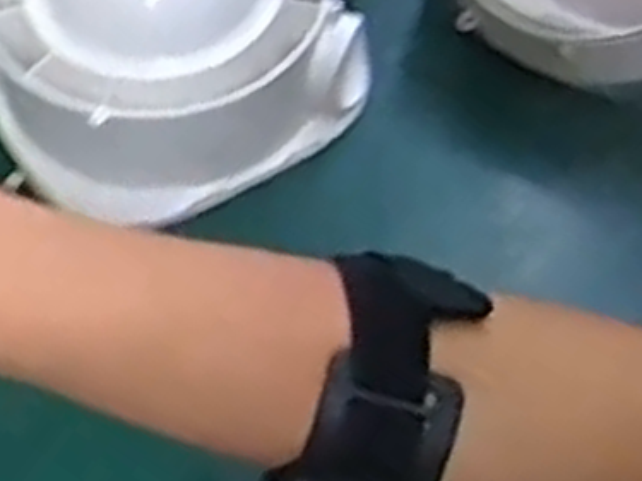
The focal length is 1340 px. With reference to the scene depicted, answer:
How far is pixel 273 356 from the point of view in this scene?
13.28 inches

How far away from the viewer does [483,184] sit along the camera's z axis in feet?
1.68

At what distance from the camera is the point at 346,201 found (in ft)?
1.69

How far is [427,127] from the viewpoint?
0.51 meters

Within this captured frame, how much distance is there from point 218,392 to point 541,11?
0.26m

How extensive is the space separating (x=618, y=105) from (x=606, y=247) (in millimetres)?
54

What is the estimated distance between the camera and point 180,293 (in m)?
0.34

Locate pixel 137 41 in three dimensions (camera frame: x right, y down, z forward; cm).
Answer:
(-6.3, -6.9, 45.9)

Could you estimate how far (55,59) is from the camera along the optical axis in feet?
1.50

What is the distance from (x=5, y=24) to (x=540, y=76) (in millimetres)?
201

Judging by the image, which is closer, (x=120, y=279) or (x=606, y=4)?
(x=120, y=279)

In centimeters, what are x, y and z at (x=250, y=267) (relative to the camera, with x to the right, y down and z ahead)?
(-1.8, 0.7, 34.8)

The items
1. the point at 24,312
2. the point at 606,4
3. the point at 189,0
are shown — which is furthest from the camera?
the point at 606,4

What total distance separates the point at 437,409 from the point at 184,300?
0.227 ft

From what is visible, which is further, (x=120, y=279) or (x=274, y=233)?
(x=274, y=233)

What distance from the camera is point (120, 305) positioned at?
330mm

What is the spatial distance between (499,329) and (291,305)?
54mm

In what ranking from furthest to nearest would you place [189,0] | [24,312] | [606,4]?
[606,4], [189,0], [24,312]

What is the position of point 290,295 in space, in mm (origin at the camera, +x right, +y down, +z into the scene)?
(-8, 14, 346)

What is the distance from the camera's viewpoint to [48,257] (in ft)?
1.07

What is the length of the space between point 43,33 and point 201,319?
0.17 meters

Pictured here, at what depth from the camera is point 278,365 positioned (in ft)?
1.11
